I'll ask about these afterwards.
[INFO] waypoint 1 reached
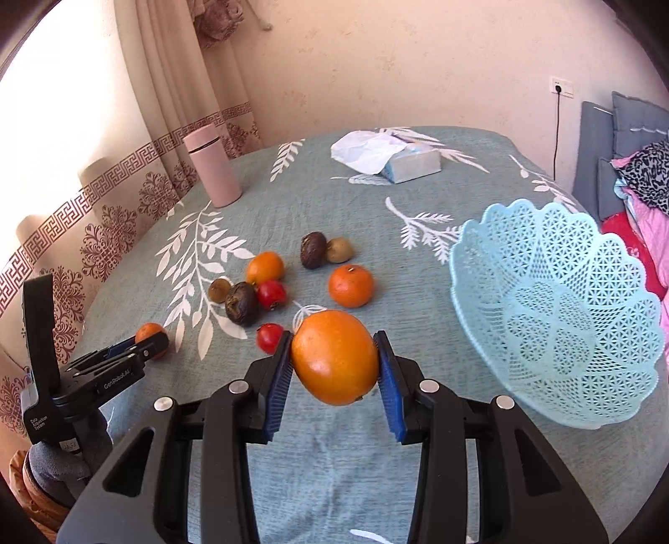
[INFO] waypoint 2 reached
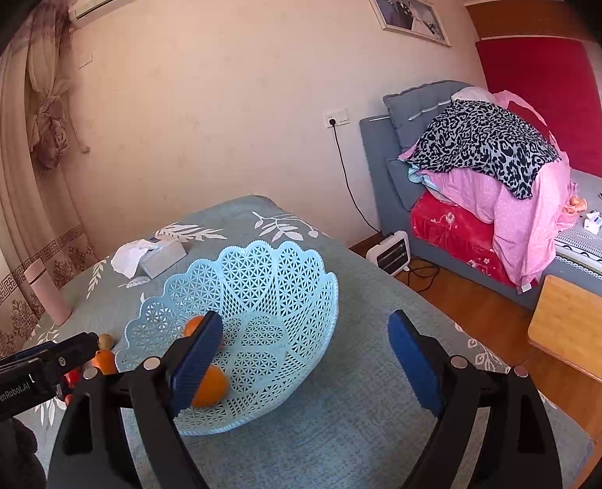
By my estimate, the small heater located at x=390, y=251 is 129.1 cm from the camera.
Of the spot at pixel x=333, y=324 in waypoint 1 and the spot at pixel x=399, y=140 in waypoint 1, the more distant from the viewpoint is the spot at pixel x=399, y=140 in waypoint 1.
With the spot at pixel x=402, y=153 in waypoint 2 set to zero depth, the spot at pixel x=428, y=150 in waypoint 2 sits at -20.0 cm.
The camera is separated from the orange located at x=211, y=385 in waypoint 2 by 14.8 cm.
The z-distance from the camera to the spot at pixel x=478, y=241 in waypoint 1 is 19.6 cm.
